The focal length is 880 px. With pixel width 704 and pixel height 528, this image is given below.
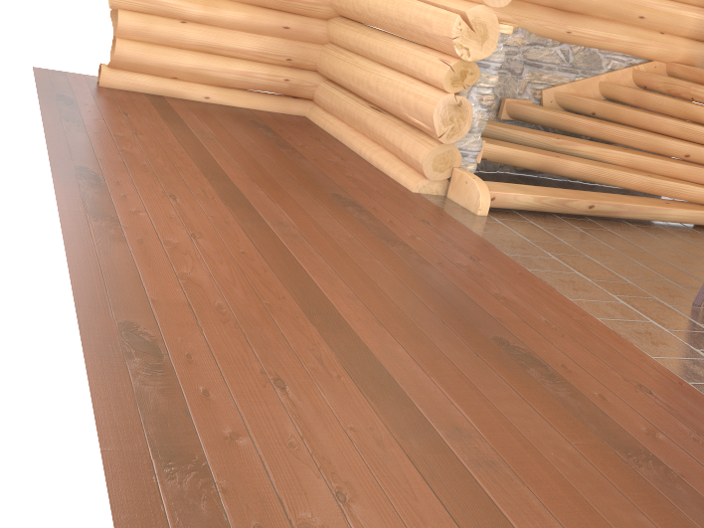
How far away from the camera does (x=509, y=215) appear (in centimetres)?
753

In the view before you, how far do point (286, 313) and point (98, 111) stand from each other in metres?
4.54

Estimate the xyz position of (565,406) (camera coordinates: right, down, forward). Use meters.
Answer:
(0.98, 0.65, 4.04)

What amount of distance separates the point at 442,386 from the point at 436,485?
0.86 m

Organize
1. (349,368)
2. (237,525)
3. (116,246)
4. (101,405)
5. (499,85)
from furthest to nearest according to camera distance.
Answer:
1. (499,85)
2. (116,246)
3. (349,368)
4. (101,405)
5. (237,525)

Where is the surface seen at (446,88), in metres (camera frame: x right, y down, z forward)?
(0.79, -1.45, 7.32)

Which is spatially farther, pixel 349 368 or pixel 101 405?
pixel 349 368

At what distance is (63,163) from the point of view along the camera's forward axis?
6.21m

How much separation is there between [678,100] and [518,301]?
461 cm

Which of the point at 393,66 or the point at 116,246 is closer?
the point at 116,246

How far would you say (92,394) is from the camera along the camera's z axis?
3.28 metres

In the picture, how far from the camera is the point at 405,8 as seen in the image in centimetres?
790

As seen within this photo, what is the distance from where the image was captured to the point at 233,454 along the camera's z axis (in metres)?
3.08

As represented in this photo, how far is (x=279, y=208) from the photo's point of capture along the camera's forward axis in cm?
625

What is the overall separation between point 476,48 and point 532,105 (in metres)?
1.92

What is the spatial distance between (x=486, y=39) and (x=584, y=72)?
2.42 meters

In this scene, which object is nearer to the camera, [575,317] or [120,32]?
[575,317]

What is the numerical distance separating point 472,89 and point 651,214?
217 centimetres

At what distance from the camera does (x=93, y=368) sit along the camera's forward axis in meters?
3.47

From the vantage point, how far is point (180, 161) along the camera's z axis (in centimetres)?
696

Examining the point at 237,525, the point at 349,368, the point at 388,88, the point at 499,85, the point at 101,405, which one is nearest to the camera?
the point at 237,525

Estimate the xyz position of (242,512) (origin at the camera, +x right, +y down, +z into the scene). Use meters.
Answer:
(-0.35, 0.78, 2.77)

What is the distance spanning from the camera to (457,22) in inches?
280
